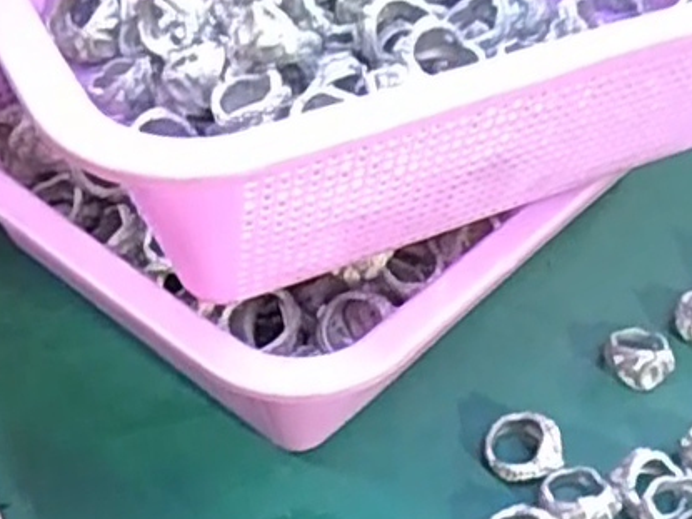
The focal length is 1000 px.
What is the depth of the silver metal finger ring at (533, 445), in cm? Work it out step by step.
Edge pixels: (481, 447), (563, 447)
Actual span: about 2.9 cm
Apparent span = 563 - 481 = 82 px
Distance = focal length * actual span / apparent span = 1000 * 2.9 / 82 = 35.4 cm
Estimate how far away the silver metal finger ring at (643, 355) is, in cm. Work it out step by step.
Edge pixels: (602, 358), (675, 358)
Actual span: about 2.8 cm
Apparent span = 675 - 602 = 73 px
Distance = focal length * actual span / apparent span = 1000 * 2.8 / 73 = 38.4 cm
